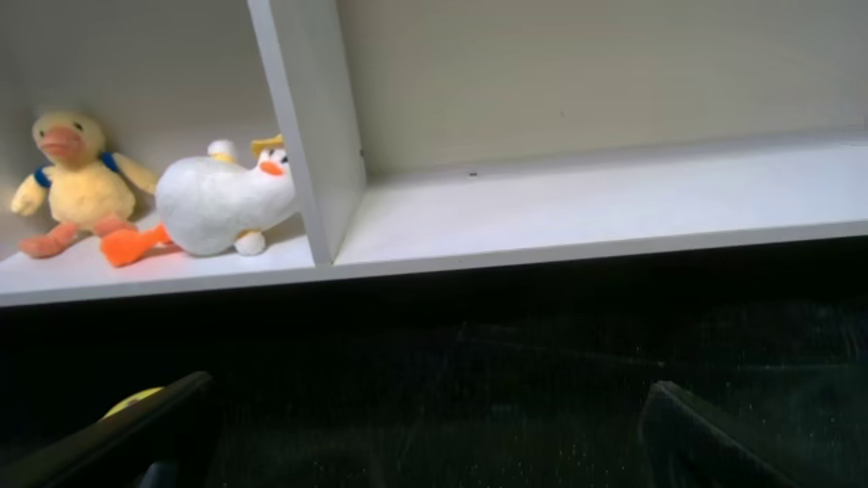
For the TCP to aim directly at the divider at pixel column 313, row 124, the required in-plane correction is 8.3 centimetres to the left and 0.7 centimetres up.
The along-axis distance from the fingertips to the divider at pixel column 313, row 124 works out to 22.6 centimetres.
